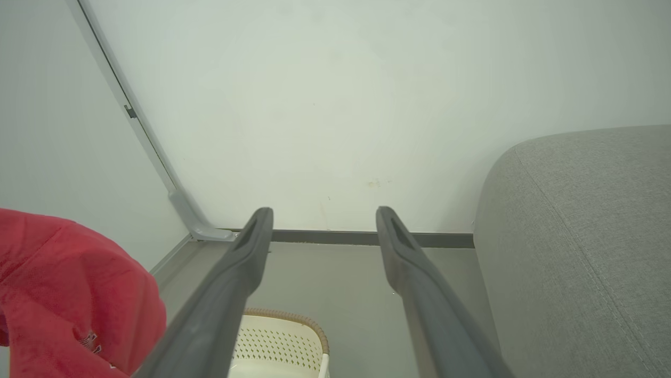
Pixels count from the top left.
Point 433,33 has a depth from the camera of 46.4 centimetres.
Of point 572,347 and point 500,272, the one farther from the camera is point 500,272.
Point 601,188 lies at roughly 27.6 centimetres from the camera.
